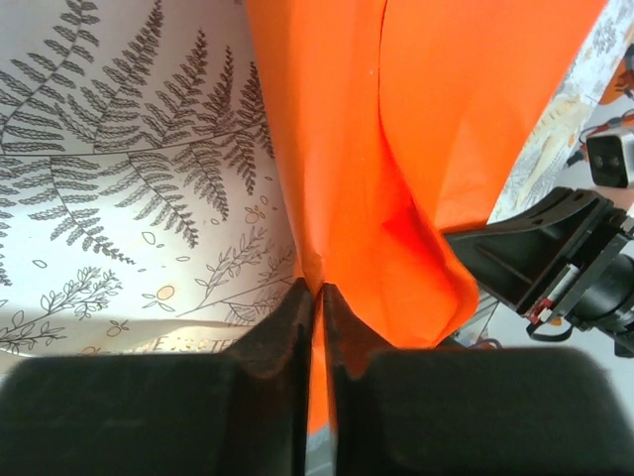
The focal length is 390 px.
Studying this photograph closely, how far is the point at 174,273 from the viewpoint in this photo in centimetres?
18.6

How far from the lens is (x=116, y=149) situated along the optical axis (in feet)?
0.462

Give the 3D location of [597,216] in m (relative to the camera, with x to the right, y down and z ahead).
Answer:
(0.197, -0.015, 0.266)

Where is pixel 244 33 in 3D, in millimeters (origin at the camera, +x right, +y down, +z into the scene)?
(-27, -82, 153)

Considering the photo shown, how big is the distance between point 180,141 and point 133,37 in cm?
4.0

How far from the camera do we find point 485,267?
11.61 inches

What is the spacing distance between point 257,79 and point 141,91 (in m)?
0.050

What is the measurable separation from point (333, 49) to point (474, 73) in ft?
0.445

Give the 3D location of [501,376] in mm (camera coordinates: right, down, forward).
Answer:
(16, 12, 32)

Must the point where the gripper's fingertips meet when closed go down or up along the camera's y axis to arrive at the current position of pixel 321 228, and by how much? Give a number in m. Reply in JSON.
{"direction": "up", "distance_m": 0.022}

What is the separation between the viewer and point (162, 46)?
0.444 ft

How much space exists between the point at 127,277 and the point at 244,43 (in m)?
0.110

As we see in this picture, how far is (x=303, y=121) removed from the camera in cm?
13.1

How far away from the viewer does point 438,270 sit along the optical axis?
25.8 cm

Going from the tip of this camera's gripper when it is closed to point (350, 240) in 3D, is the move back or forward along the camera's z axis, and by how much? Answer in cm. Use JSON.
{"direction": "forward", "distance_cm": 5.5}

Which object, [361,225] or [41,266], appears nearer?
[41,266]

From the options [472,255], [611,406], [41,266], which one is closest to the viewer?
[611,406]

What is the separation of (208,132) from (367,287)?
0.405ft

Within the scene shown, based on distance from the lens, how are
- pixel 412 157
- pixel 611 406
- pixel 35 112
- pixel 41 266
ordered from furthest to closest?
pixel 412 157 → pixel 41 266 → pixel 35 112 → pixel 611 406

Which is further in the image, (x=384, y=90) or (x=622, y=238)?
(x=622, y=238)

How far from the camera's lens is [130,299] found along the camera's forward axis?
176 millimetres

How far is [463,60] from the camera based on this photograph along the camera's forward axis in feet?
0.745

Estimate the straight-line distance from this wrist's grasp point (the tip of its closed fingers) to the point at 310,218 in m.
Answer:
0.029

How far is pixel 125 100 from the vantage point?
0.135 metres

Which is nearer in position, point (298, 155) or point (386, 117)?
point (298, 155)

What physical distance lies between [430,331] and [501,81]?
0.170 m

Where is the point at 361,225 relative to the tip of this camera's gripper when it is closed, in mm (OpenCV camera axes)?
(25, -26, 64)
